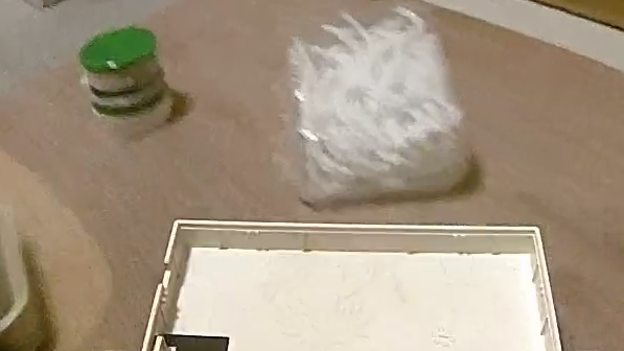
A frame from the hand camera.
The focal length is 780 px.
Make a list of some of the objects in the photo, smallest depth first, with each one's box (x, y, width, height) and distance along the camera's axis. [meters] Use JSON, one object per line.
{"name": "bag of white strips", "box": [290, 5, 182, 200], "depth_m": 0.253}
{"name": "green-lidded small jar", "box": [79, 26, 95, 107], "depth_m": 0.275}

